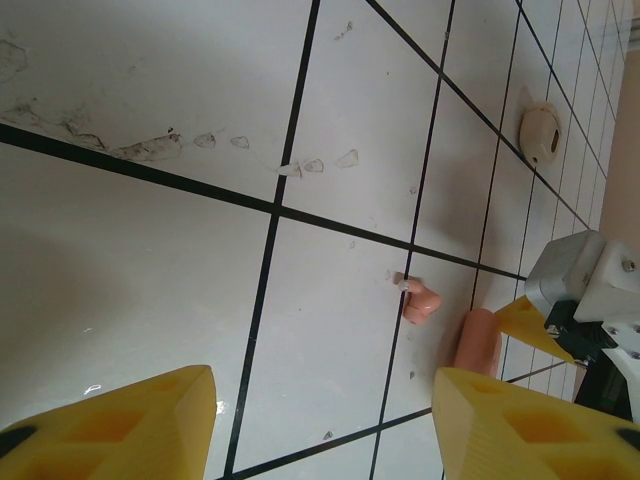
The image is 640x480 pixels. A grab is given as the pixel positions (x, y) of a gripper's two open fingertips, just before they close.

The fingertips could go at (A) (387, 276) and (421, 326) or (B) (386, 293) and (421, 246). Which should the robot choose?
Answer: A

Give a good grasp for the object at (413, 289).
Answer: [[382, 336], [440, 270]]

